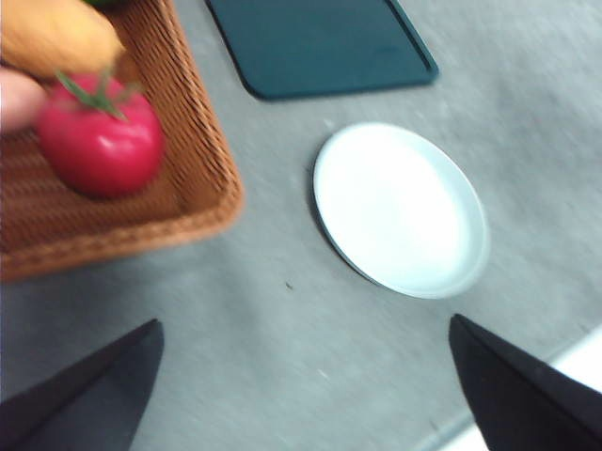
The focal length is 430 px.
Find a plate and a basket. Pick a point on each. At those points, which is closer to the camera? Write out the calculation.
Plate: pixel (400, 209), depth: about 43.0 cm
Basket: pixel (202, 201), depth: about 31.9 cm
Compare the depths: 31.9 < 43.0
Closer: basket
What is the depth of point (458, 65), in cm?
59.0
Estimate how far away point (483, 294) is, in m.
0.42
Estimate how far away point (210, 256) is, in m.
0.34
